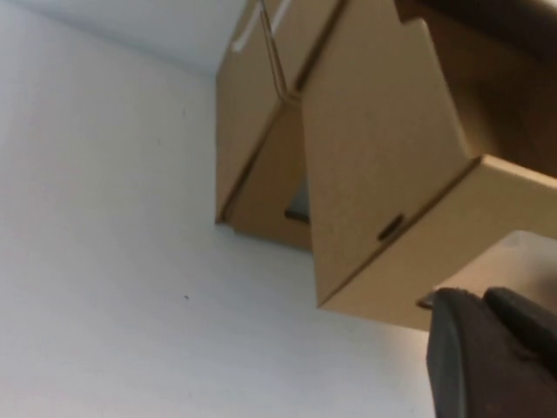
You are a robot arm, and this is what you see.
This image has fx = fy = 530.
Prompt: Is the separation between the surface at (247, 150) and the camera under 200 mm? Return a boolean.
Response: False

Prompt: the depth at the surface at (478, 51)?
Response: About 477 mm.

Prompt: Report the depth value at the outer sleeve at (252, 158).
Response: About 419 mm.

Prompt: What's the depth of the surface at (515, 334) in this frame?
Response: About 96 mm.

